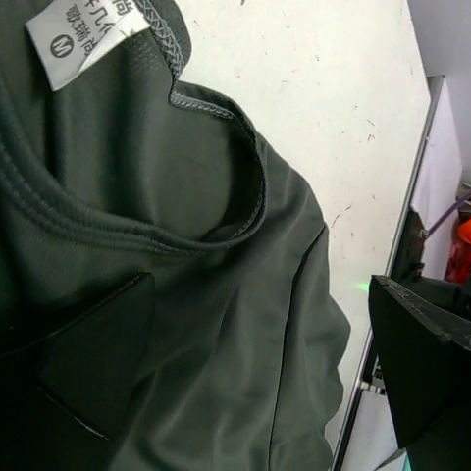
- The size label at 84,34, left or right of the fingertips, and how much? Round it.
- Left 5 cm.
